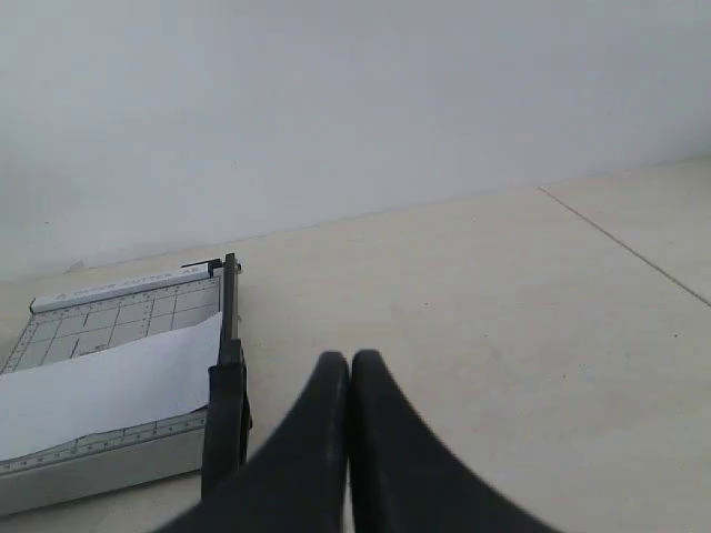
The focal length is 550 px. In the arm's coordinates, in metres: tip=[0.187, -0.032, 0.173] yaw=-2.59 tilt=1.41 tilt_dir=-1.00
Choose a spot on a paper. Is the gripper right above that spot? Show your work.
Paper: at (106, 389)
Going straight down, the gripper lands: below the picture
Offset right in the picture ≈ -0.199 m
Offset up in the picture ≈ 0.213 m
Picture right, in the arm's axes = (cos(yaw), sin(yaw)) = (cos(-2.59), sin(-2.59)) = (-0.852, -0.524)
Picture up, in the arm's axes = (-sin(yaw), cos(yaw)) = (0.524, -0.852)
Move = offset right · picture right + offset up · picture up = -0.199 · (-0.852, -0.524) + 0.213 · (0.524, -0.852) = (0.281, -0.077) m
New position = tip + move = (0.187, -0.032) + (0.281, -0.077) = (0.468, -0.109) m
Distance to move = √(0.281² + (-0.077)²) = 0.291 m
Lined up (within 0.02 m)? 0.291 ≥ 0.02, so no
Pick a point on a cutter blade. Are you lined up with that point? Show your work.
Cutter blade: at (228, 379)
Going straight down, the gripper lands: below the picture
Offset right in the picture ≈ -0.089 m
Offset up in the picture ≈ 0.162 m
Picture right, in the arm's axes = (cos(yaw), sin(yaw)) = (cos(-2.59), sin(-2.59)) = (-0.852, -0.524)
Picture up, in the arm's axes = (-sin(yaw), cos(yaw)) = (0.524, -0.852)
Move = offset right · picture right + offset up · picture up = -0.089 · (-0.852, -0.524) + 0.162 · (0.524, -0.852) = (0.161, -0.091) m
New position = tip + move = (0.187, -0.032) + (0.161, -0.091) = (0.348, -0.123) m
Distance to move = √(0.161² + (-0.091)²) = 0.185 m
Lined up (within 0.02 m)? 0.185 ≥ 0.02, so no
